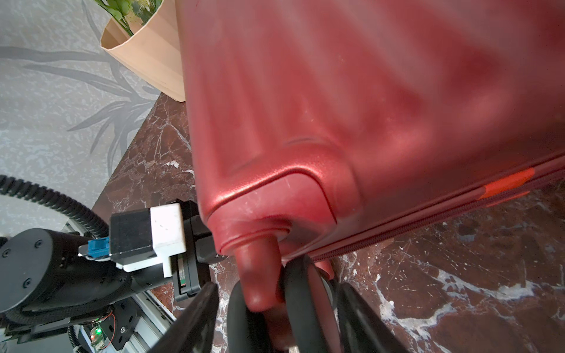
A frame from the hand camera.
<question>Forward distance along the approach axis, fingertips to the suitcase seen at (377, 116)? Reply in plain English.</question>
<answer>In the pointing direction, the distance still to close between the jaws and the suitcase seen at (377, 116) is 2.8cm.</answer>
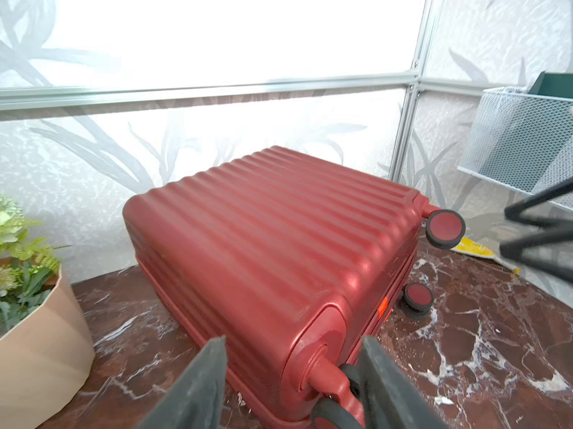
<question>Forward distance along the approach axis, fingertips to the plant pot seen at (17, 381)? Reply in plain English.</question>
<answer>In the pointing direction, the distance still to close between the jaws and the plant pot seen at (17, 381) is 11.8cm.</answer>
